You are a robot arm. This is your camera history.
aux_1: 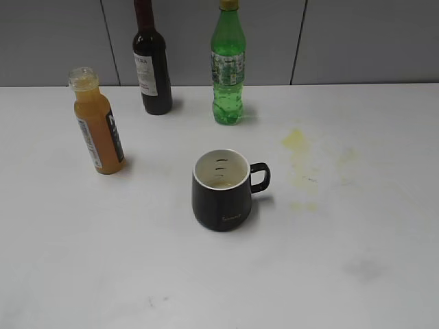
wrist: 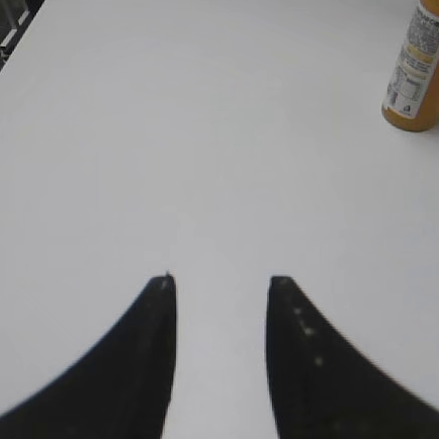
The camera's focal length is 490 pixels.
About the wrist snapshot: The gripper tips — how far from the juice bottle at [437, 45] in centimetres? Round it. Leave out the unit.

36

